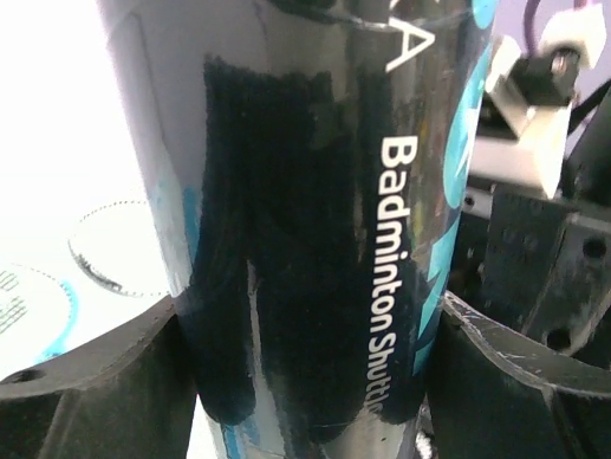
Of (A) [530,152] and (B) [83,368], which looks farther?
(A) [530,152]

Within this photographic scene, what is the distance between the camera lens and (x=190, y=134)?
7.0 centimetres

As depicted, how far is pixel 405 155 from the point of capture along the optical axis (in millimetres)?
71

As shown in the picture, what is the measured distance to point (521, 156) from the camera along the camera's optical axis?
0.190 m

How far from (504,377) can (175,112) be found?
0.215ft

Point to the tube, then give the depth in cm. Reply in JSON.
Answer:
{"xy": [317, 187], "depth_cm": 7.1}

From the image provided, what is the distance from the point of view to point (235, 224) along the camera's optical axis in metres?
0.076

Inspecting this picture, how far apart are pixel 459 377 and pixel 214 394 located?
0.051m

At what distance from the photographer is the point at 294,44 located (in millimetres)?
60

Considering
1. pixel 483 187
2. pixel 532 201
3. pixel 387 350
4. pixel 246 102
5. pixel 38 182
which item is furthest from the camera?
pixel 38 182

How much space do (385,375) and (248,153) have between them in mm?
56

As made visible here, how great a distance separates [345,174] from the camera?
2.75 inches

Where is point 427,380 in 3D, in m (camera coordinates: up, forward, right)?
(-0.028, 0.083, 0.022)

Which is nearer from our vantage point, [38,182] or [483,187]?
[483,187]

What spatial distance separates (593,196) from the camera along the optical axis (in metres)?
0.220

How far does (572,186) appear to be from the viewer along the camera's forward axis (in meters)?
0.227

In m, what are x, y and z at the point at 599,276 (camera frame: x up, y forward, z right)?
(-0.016, 0.150, 0.098)

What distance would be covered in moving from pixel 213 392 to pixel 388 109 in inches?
2.63
